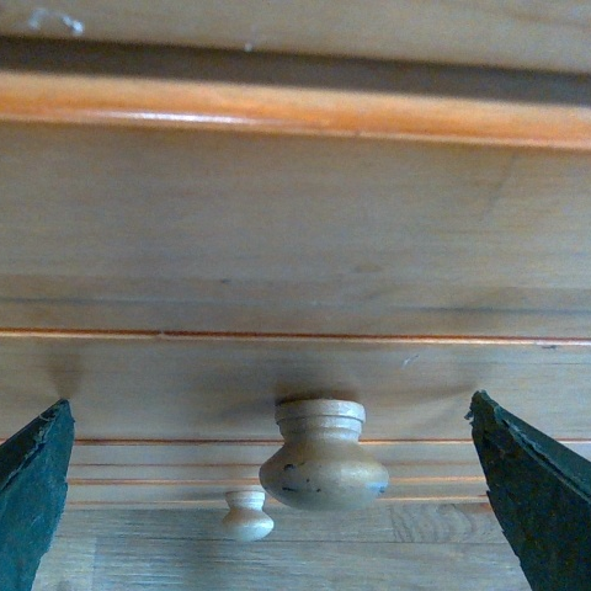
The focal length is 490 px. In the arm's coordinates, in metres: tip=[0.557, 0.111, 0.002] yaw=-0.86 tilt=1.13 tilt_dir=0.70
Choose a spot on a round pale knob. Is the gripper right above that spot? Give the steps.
Round pale knob: pixel (245, 523)
Going straight down, the gripper lands at: (262, 411)
Gap right in the image ≈ 0.009 m, after correcting for the viewing angle (in raw pixels, the point is left of the landing spot)
Gap up in the image ≈ 0.004 m
Image right, in the arm's axes = (cos(yaw), sin(yaw)) = (cos(-0.86), sin(-0.86)) = (0.652, -0.758)
Image up, in the arm's axes = (-sin(yaw), cos(yaw)) = (0.758, 0.652)
Move = gap right · image right + gap up · image up = 0.009 · (0.652, -0.758) + 0.004 · (0.758, 0.652) = (0.009, -0.004) m
Target = tip + move = (0.557, 0.111) + (0.009, -0.004) = (0.566, 0.107) m
Distance to move = √(0.009² + (-0.004)²) = 0.010 m
Lined up (within 0.02 m)? 0.010 < 0.02, so yes
